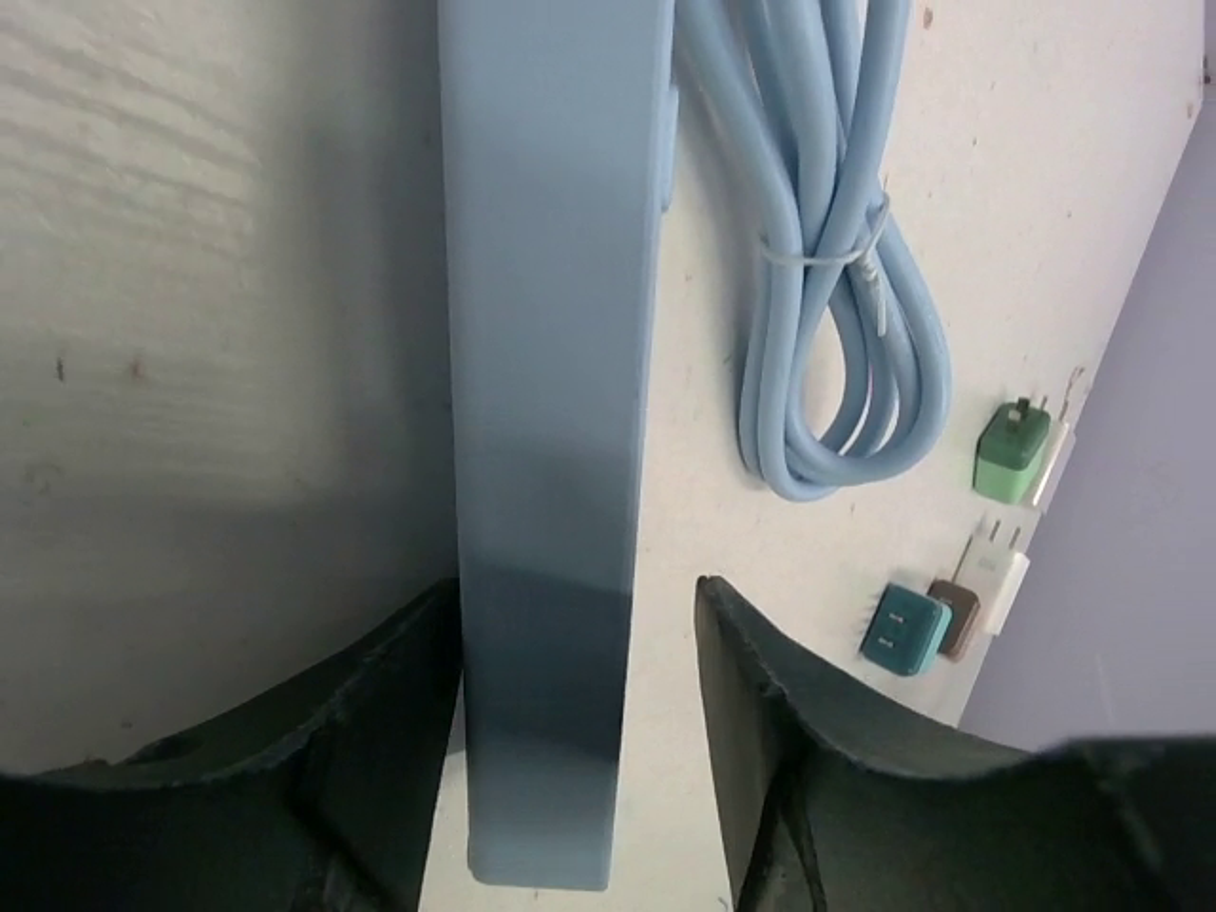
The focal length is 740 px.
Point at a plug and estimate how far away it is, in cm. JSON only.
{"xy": [909, 622], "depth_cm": 35.7}
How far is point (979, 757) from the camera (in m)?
0.065
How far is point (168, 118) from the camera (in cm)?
8.9
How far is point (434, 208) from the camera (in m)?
0.119
